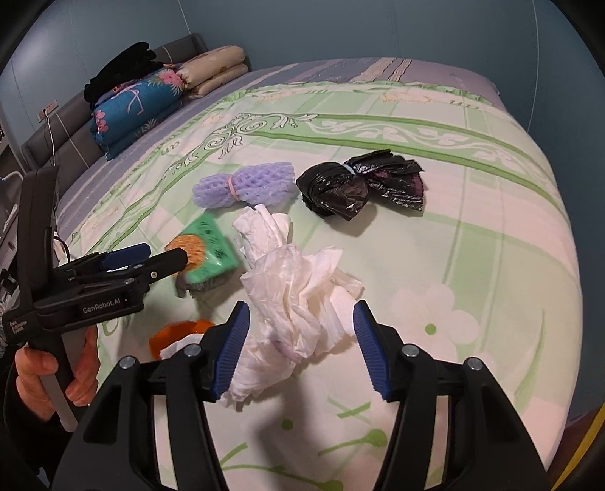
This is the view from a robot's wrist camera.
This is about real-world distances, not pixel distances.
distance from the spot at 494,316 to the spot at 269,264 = 6 inches
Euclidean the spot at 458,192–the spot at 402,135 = 5 inches
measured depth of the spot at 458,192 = 7 inches
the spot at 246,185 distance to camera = 10 inches
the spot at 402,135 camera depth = 11 inches
